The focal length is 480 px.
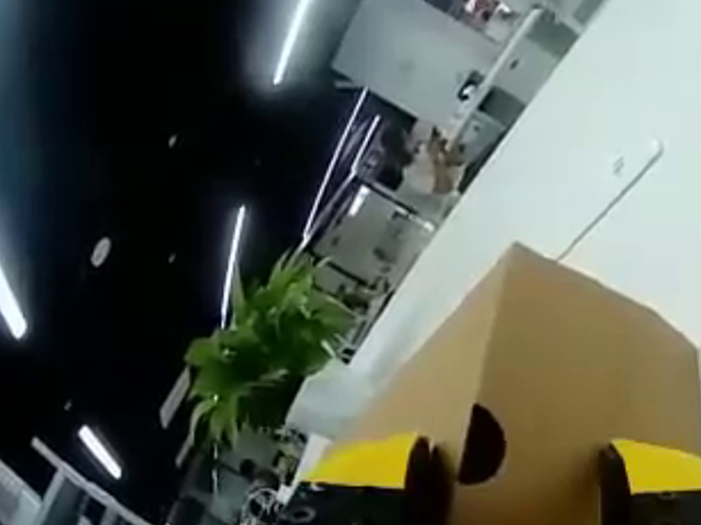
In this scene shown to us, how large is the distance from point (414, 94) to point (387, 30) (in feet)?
2.475

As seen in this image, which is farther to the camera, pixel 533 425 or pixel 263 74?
pixel 263 74

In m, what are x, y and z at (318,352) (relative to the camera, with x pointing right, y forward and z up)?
(-0.056, 0.779, -0.146)

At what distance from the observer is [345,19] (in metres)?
4.608

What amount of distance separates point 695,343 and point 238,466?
593.6cm

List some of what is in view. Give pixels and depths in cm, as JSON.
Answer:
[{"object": "green plant", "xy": [261, 348], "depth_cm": 77.2}, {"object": "shoe box", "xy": [553, 359], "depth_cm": 12.2}]

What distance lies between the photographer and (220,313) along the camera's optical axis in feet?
18.184

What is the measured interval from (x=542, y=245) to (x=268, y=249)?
530.2 centimetres

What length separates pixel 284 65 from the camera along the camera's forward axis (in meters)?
4.031

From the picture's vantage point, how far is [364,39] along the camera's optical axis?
467.0cm

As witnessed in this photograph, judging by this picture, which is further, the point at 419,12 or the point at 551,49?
the point at 419,12

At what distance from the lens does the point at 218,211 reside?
14.691 ft

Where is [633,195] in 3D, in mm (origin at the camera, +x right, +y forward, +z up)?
(186, 277, 45)

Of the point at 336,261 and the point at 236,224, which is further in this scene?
the point at 336,261

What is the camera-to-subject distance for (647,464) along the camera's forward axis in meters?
0.085

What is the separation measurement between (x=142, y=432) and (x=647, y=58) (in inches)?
201.30

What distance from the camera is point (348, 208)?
5476 millimetres

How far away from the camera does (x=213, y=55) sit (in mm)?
3000
